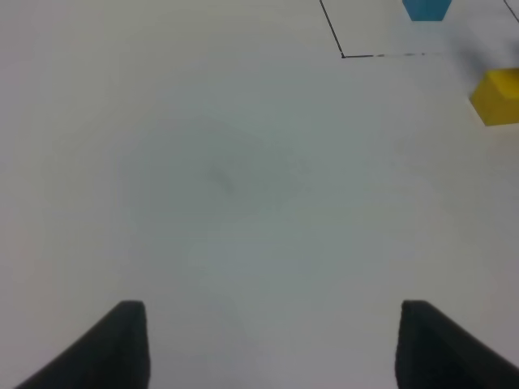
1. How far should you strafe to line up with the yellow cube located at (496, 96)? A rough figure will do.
right 9 in
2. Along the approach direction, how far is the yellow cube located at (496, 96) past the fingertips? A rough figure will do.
14 in
